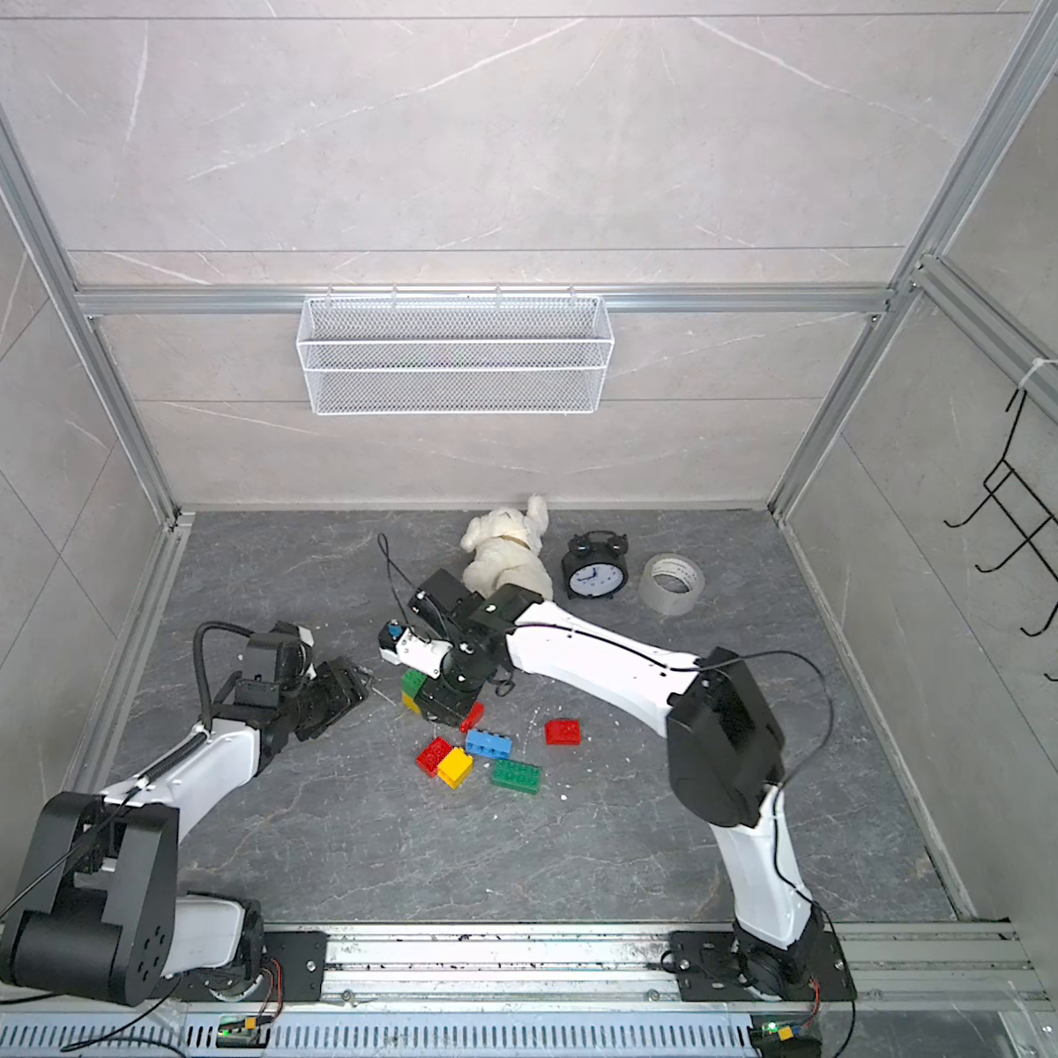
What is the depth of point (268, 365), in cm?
102.8
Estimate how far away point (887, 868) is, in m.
0.822
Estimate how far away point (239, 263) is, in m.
0.908
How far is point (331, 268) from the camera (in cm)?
91.2
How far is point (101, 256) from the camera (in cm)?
90.5
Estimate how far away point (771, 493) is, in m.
1.251
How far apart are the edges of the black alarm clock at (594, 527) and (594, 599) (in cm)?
13.0
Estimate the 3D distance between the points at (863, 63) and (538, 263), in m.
0.415
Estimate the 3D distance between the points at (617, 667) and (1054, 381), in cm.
59.3
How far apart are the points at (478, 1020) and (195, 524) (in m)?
0.929
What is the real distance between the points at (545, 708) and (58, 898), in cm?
67.9
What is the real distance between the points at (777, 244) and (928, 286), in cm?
20.6
